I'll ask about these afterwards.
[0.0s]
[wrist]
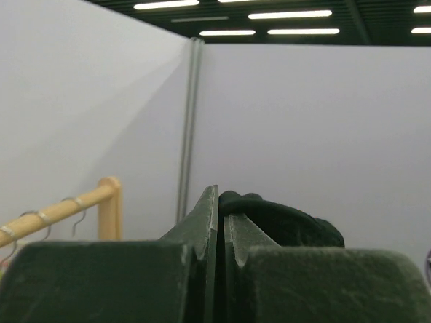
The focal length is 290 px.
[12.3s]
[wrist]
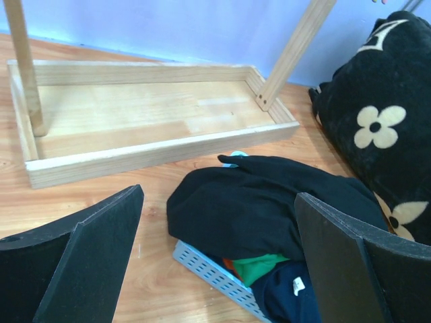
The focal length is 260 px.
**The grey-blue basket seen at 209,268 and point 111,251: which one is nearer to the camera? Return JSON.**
{"answer": "point 111,251"}

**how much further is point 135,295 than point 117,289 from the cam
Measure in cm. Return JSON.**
{"answer_cm": 23.7}

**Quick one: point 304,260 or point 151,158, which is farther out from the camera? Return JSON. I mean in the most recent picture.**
{"answer": "point 151,158"}

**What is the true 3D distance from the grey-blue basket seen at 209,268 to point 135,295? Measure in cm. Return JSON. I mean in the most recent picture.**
{"answer_cm": 10.8}

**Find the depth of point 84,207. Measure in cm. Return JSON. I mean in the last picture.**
{"answer_cm": 40.0}

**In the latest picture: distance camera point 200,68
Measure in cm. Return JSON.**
{"answer_cm": 65.4}

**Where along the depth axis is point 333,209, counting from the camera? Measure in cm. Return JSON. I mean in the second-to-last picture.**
{"answer_cm": 77.2}

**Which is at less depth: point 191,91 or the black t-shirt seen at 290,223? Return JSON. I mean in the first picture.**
{"answer": "black t-shirt seen at 290,223"}

